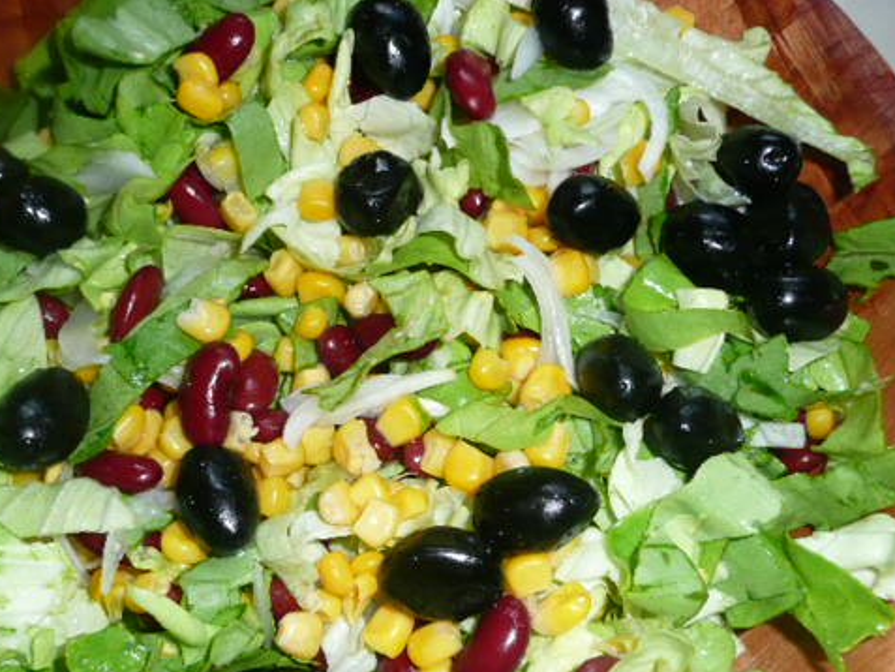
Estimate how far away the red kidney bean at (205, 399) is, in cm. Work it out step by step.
Edges: (215, 342), (198, 445)
Physical size ~ 2.1 cm
Size in the image = sqrt((215 - 198)**2 + (445 - 342)**2) = 104 px
Focal length ~ 970 px
Depth = focal length * physical size / size in the image = 970 * 2.1 / 104 = 19.6 cm
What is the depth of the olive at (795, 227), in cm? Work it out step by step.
Edges: (747, 223), (831, 223)
Physical size ~ 1.9 cm
Size in the image = 831 - 747 = 84 px
Depth = focal length * physical size / size in the image = 970 * 1.9 / 84 = 21.9 cm
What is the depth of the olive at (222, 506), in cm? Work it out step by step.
Edges: (217, 444), (217, 556)
Physical size ~ 2.4 cm
Size in the image = 556 - 444 = 112 px
Depth = focal length * physical size / size in the image = 970 * 2.4 / 112 = 20.8 cm
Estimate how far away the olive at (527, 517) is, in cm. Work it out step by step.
Edges: (471, 509), (599, 509)
Physical size ~ 2.6 cm
Size in the image = 599 - 471 = 128 px
Depth = focal length * physical size / size in the image = 970 * 2.6 / 128 = 19.7 cm
